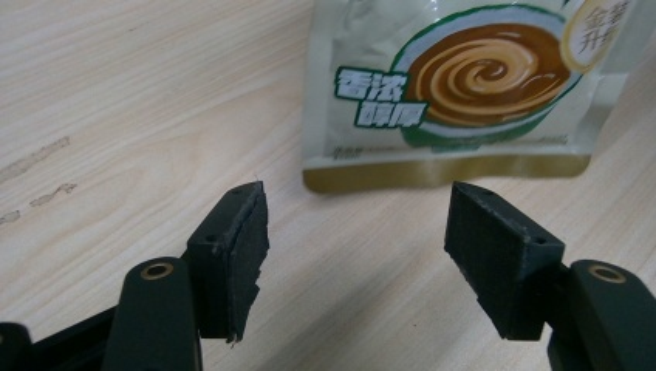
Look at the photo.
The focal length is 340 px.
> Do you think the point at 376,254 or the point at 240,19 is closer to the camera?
I'd say the point at 376,254.
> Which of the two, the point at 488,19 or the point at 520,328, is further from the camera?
My answer is the point at 488,19.
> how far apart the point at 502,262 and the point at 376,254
It's about 6.5 cm.
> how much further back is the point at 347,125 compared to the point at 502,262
Roughly 5.5 cm farther from the camera.
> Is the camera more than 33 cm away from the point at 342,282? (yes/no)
No.
